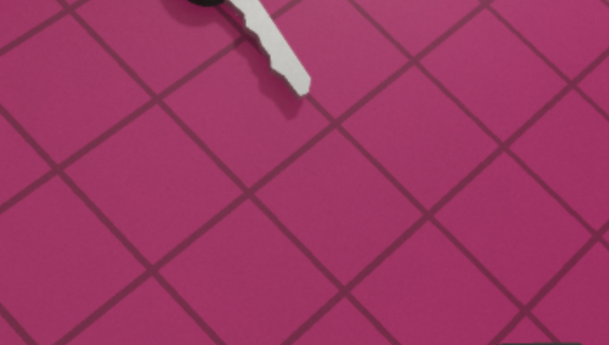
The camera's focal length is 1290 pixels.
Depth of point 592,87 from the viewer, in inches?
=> 12.9 inches, roughly.
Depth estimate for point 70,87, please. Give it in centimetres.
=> Somewhere near 28.1 centimetres.
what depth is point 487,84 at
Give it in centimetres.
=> That's 31.8 centimetres.
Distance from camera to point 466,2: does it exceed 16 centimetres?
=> Yep.
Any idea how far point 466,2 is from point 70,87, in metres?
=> My estimate is 0.107 metres.
